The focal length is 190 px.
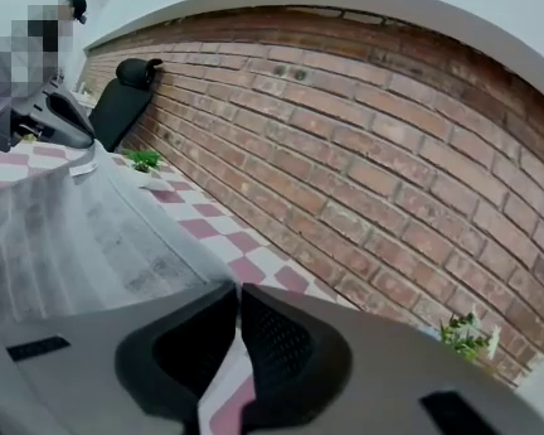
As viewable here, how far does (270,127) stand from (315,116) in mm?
128

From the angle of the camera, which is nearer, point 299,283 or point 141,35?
point 299,283

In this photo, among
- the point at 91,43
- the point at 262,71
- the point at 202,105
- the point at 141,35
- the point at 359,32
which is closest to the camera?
the point at 359,32

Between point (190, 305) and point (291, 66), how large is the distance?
1.992ft

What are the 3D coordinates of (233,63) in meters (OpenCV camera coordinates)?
(-0.120, -0.531, 0.524)

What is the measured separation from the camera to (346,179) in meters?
0.427

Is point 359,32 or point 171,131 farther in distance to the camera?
point 171,131

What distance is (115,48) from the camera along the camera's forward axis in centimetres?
104.0

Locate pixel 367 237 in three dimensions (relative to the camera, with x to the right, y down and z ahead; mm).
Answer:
(215, 48, 419)

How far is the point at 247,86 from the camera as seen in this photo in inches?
20.11

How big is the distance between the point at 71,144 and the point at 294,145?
1.518 ft

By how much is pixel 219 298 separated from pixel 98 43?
3.380m

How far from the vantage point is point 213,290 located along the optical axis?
10.0 cm

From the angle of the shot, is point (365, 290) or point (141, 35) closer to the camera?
point (365, 290)

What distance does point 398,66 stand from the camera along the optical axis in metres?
0.342

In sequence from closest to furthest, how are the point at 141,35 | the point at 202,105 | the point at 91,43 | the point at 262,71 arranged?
the point at 262,71 → the point at 202,105 → the point at 141,35 → the point at 91,43

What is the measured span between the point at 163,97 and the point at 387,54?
35.00 inches

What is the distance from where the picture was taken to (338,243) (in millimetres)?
447

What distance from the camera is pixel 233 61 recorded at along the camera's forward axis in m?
0.523

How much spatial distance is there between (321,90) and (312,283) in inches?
18.80

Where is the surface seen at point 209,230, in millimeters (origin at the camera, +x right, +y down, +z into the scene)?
(-137, 30, 407)

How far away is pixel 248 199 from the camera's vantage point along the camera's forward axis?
0.534m

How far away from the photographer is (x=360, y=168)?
413 mm
